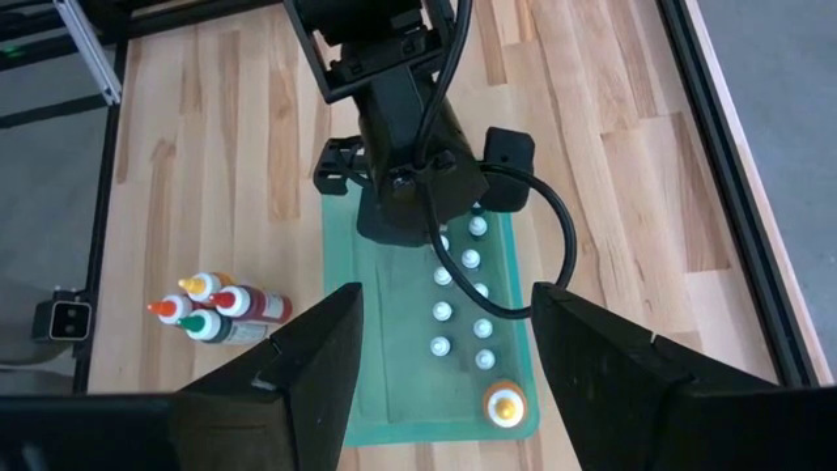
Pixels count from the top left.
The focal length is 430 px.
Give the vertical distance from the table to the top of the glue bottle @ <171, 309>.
4.3 in
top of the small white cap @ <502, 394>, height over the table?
4.0 in
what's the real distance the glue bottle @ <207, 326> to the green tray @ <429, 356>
8.5 in
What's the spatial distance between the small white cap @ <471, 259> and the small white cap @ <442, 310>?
2.2 in
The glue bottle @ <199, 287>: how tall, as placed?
4.3 in
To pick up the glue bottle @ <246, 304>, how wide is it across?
1.3 in
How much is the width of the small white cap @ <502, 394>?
1.1 in
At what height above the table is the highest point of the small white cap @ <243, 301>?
3.7 in
